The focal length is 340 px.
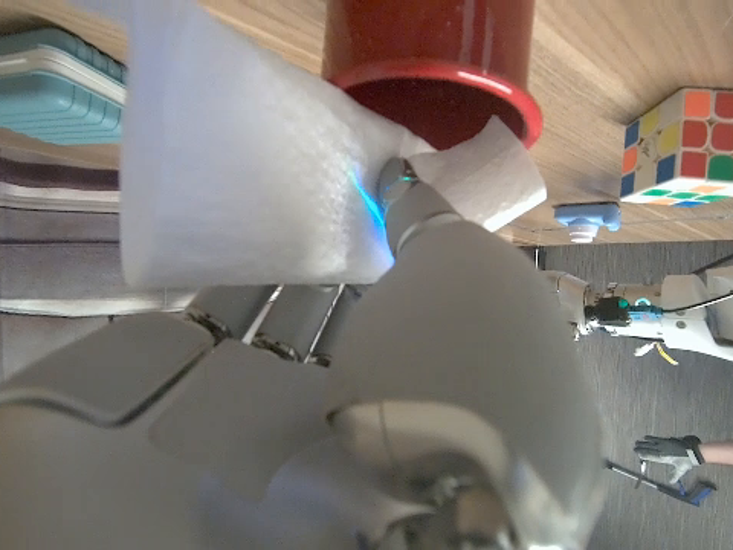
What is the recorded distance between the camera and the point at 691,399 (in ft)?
5.006

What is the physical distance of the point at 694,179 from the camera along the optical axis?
8.08 inches

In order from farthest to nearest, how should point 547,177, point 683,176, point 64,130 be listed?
point 547,177
point 64,130
point 683,176

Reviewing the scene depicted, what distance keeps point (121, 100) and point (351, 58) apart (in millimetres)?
254

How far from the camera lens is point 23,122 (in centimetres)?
27.2

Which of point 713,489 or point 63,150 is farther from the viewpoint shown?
point 713,489

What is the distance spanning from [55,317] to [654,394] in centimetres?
222.5

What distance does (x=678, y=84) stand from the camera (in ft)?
0.683

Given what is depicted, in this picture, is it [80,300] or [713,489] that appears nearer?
[80,300]

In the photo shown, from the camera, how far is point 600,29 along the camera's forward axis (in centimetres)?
17.6

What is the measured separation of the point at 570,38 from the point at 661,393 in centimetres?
202.9

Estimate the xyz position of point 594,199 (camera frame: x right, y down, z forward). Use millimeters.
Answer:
(319, -97, 461)

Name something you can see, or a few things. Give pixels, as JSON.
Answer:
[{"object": "paper towel", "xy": [258, 168]}]

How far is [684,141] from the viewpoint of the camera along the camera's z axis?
0.206 m

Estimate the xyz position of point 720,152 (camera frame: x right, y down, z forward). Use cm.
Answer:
(22.1, -7.1, 20.4)

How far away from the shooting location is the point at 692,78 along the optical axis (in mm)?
201

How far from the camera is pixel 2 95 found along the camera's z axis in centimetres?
24.4

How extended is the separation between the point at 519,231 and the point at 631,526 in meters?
1.709
